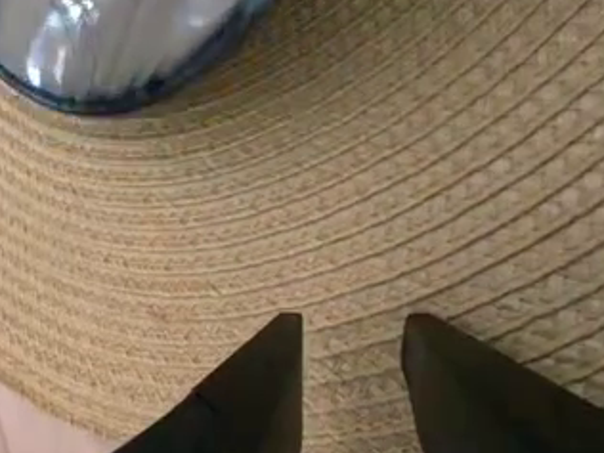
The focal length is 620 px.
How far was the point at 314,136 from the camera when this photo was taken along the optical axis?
11.6cm

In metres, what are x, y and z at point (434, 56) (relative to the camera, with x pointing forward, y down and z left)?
(0.104, -0.028, -0.022)

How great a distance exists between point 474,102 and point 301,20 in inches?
1.44

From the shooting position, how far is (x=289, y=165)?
119mm

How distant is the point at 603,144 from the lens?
3.49 inches

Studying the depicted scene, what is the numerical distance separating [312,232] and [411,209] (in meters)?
0.02

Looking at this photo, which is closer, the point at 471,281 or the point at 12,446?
the point at 471,281

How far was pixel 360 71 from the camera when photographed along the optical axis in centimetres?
11.1

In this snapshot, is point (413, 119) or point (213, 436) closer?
point (213, 436)

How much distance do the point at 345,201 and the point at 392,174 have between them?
10 mm

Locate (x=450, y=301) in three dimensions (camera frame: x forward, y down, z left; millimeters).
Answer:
(101, 12, -24)

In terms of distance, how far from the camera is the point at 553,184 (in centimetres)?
9.2

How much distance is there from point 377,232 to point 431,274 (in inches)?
0.48

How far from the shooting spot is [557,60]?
0.307ft

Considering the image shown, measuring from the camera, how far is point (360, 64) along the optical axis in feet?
0.36

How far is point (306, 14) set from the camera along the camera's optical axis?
115mm

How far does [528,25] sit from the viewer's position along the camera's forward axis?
0.10 metres

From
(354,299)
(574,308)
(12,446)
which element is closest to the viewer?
(574,308)

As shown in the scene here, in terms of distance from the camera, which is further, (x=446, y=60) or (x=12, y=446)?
(x=12, y=446)

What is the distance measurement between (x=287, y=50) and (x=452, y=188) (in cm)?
4.2

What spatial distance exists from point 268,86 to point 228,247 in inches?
1.31

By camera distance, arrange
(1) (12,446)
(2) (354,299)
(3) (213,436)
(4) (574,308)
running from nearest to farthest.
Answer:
(3) (213,436) → (4) (574,308) → (2) (354,299) → (1) (12,446)

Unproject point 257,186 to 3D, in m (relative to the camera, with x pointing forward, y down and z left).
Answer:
(0.123, -0.008, 0.009)
